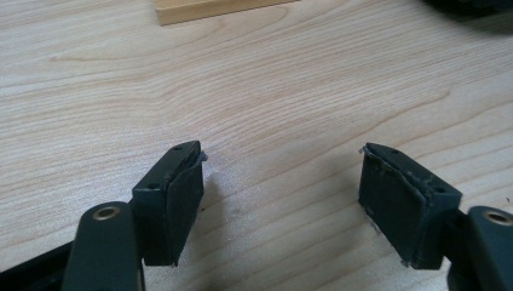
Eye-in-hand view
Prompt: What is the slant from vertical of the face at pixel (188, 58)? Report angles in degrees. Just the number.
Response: 90

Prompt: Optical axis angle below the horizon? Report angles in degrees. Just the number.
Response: 61

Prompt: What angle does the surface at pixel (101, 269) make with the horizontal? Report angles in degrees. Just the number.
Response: 37

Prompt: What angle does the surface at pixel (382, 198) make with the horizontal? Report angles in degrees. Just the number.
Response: 87

